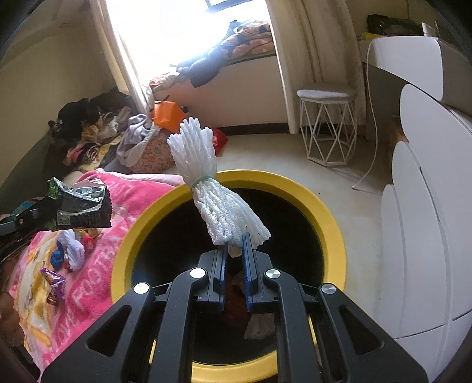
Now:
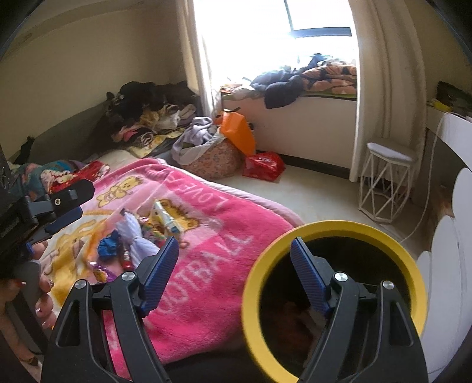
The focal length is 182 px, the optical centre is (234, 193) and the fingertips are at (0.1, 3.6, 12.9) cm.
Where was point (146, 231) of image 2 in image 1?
[77, 234]
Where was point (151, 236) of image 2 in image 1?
[78, 236]
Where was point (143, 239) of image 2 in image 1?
[73, 241]
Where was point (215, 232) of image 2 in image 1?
[123, 218]
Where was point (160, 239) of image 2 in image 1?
[83, 235]
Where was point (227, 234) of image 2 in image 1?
[129, 217]
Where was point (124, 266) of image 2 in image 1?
[66, 268]
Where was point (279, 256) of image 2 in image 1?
[152, 222]
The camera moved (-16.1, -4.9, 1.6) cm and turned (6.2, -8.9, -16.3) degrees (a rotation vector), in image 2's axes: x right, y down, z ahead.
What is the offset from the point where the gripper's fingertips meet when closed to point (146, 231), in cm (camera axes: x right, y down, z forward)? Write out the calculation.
Same point in image 1: (77, 234)
Lens distortion: too large to triangulate
Estimated depth ≈ 32.8 cm
Right of the camera ≈ -17.6 cm
Down from the camera ≈ 7.6 cm
Offset = (right, down, depth) − fingertips = (-17.6, 7.6, 32.8) − (0.1, 3.6, 12.9) = (-17.7, 4.0, 19.9) cm
Between the fingers? no
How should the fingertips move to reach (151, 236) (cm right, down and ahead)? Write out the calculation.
Same point in image 1: (78, 236)
Lens distortion: too large to triangulate
Estimated depth ≈ 31.5 cm
Right of the camera ≈ -16.0 cm
Down from the camera ≈ 8.2 cm
Offset = (right, down, depth) − fingertips = (-16.0, 8.2, 31.5) − (0.1, 3.6, 12.9) = (-16.1, 4.6, 18.6) cm
Between the fingers? no
